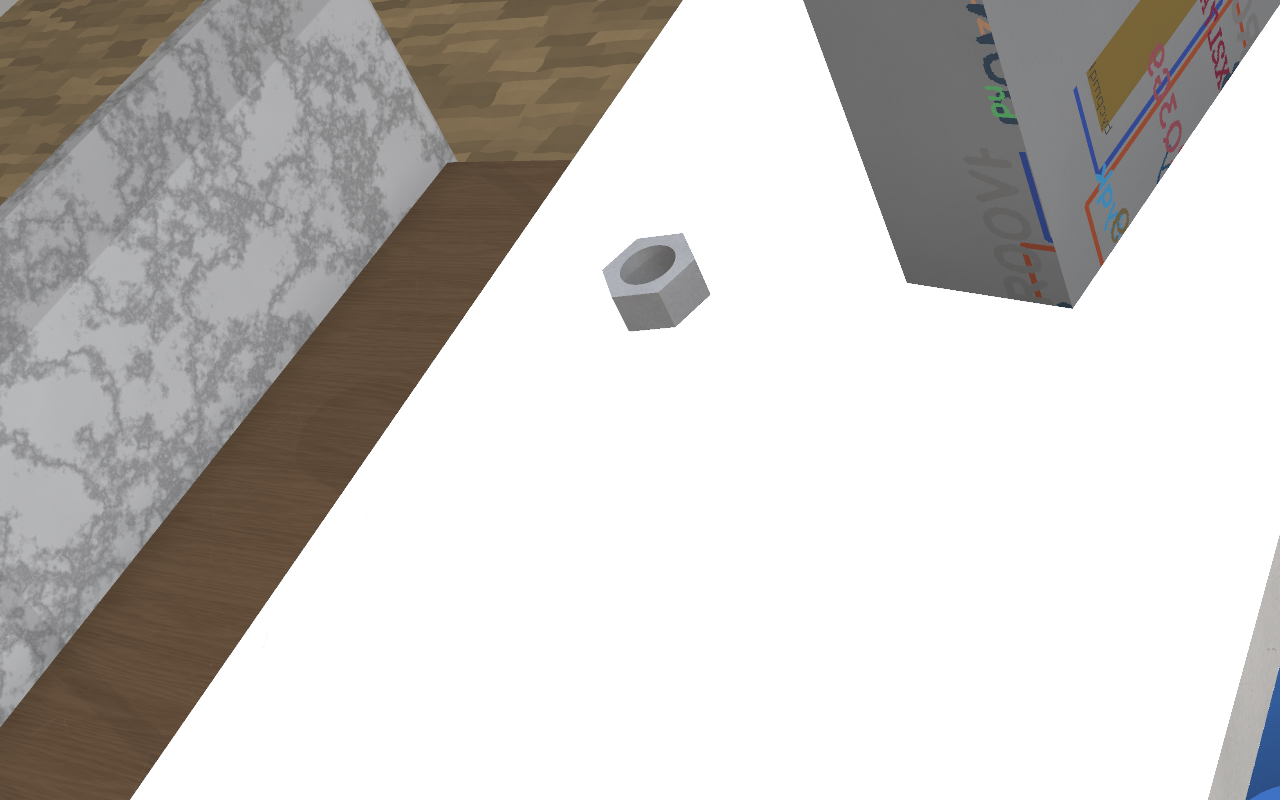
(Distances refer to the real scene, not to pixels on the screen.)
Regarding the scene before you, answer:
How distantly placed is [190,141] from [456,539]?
1.14 meters

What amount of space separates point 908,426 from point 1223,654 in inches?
3.11

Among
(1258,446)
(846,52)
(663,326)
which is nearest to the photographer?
(1258,446)

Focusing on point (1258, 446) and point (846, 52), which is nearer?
point (1258, 446)

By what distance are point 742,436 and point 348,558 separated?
0.09 meters

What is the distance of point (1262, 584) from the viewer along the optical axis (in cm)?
26.8

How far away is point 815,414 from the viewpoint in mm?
335

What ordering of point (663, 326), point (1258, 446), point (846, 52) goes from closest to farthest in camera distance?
1. point (1258, 446)
2. point (846, 52)
3. point (663, 326)

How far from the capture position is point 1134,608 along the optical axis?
27.4cm

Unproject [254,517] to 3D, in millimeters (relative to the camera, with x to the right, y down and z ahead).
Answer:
(-301, 92, 1370)

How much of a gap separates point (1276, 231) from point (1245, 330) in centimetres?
2.7

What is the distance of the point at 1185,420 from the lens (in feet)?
0.98

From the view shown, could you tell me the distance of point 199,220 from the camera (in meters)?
1.43

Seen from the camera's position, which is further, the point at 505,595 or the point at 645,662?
the point at 505,595

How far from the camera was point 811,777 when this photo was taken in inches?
10.76

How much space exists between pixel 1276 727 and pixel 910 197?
0.924 ft

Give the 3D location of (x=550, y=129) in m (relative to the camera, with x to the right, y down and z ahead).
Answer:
(-0.178, -0.538, 3.489)

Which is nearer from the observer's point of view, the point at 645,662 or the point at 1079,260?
the point at 645,662

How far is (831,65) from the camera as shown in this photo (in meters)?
0.32

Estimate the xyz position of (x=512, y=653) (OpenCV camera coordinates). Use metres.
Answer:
(-0.023, 0.046, 0.318)

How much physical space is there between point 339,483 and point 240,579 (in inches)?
4.16

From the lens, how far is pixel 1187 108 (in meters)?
0.35

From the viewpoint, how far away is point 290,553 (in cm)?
132.0
